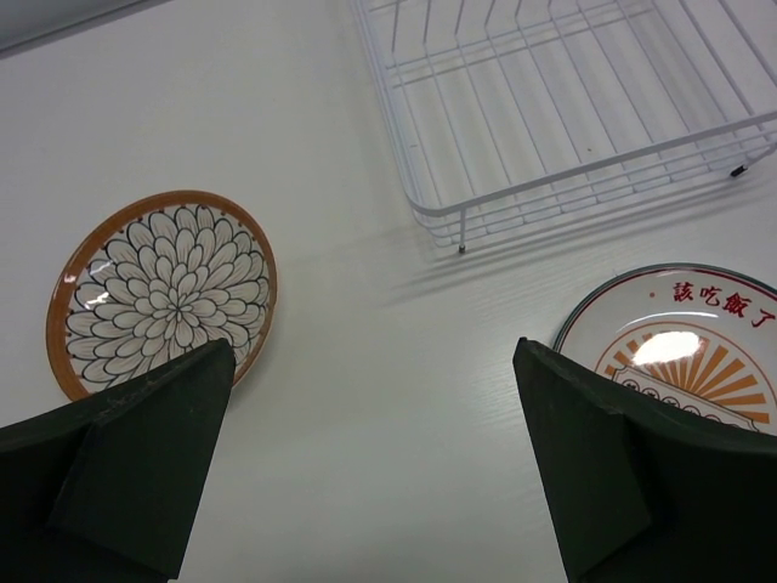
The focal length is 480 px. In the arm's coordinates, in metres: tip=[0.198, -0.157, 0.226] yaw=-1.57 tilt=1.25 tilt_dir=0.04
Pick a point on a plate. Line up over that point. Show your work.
Plate: at (174, 276)
Where the gripper would land: (418, 426)
Error right in the image ≈ -0.215 m
Error up in the image ≈ 0.134 m
Image right, in the arm's axes = (cos(yaw), sin(yaw)) = (cos(-1.57), sin(-1.57)) = (0.001, -1.000)
Image up, in the arm's axes = (-sin(yaw), cos(yaw)) = (1.000, 0.001)
Move = error right × image right + error up × image up = -0.215 × (0.001, -1.000) + 0.134 × (1.000, 0.001) = (0.134, 0.215) m
New position = tip + move = (0.198, -0.157) + (0.134, 0.215) = (0.332, 0.058) m
Length of the move = √(0.134² + 0.215²) = 0.253 m
Already lined up (within 0.02 m)? 0.253 ≥ 0.02, so no
